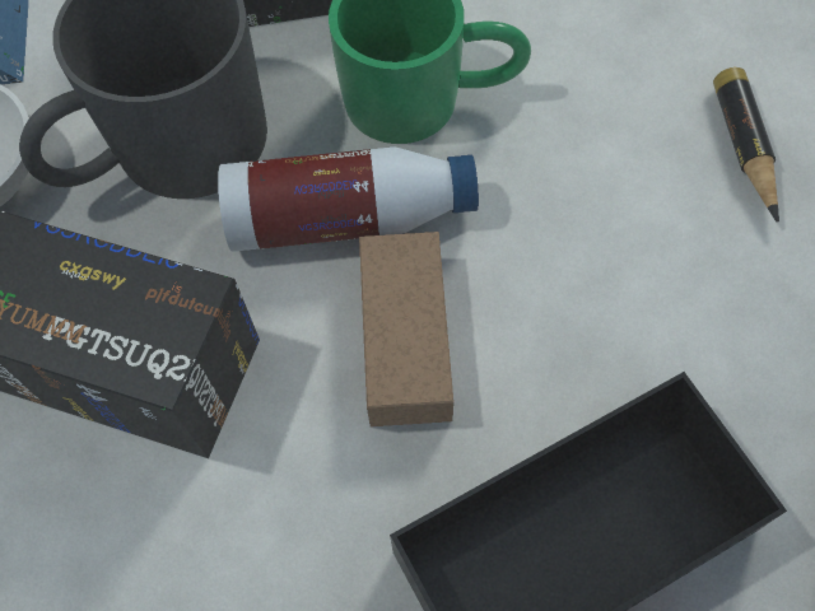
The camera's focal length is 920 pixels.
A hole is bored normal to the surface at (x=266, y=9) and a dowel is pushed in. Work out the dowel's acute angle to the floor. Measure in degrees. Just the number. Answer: 0
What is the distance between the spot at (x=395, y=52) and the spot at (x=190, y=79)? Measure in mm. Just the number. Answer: 124
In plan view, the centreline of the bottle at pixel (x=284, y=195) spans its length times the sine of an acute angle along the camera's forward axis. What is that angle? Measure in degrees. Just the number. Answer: 6
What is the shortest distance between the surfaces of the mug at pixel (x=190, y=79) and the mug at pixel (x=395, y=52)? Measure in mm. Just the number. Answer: 41
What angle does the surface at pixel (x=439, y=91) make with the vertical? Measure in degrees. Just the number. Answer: 2
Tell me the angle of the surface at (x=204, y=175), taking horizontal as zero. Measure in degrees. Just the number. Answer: 87
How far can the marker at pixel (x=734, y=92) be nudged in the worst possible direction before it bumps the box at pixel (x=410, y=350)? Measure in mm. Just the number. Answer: 175
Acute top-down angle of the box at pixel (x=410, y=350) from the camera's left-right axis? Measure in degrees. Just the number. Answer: 87
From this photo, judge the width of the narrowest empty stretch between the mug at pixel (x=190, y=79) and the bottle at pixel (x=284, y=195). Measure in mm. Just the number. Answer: 5
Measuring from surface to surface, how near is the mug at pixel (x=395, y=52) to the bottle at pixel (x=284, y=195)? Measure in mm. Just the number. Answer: 22
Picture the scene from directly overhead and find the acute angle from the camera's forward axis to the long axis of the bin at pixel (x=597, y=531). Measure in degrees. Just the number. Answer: 64
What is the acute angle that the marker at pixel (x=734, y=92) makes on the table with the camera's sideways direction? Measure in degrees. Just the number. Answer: 84
